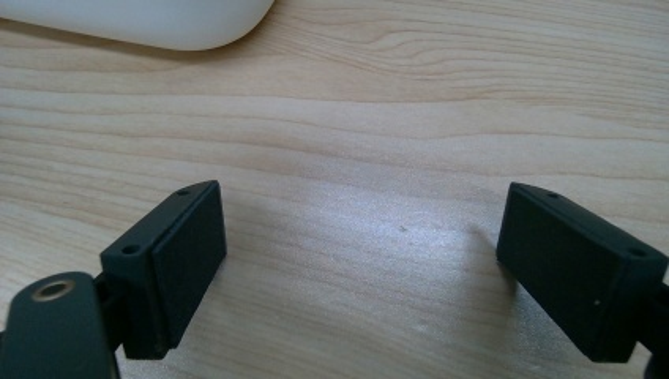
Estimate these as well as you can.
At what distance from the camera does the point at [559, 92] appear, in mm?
130
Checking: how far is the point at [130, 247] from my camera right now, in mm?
62
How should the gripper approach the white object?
Move toward the top left and bring it fully into view before trying to grasp it, since only its rounded edge is visible.
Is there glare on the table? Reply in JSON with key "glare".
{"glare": true}
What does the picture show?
Two dark gripper fingers are open above a light wood-grain surface, with part of a smooth white object at the top left.
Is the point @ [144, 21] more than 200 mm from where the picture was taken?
no
